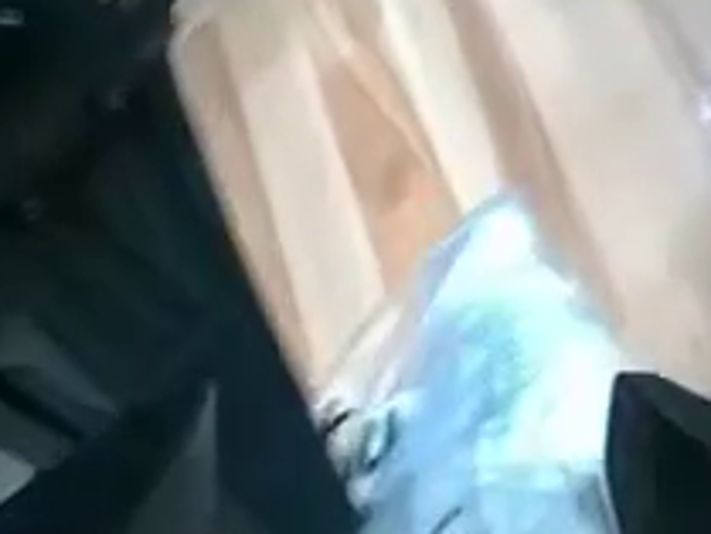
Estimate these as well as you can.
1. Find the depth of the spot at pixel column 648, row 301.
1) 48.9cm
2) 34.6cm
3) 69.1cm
2
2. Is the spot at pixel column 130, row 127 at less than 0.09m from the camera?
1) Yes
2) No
2
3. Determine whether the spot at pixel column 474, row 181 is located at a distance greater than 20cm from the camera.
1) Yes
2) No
1
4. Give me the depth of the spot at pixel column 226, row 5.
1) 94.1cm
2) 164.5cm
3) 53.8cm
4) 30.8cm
3
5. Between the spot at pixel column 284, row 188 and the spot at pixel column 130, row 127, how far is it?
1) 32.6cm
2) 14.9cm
1
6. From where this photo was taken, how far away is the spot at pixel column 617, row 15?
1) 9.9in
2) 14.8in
2
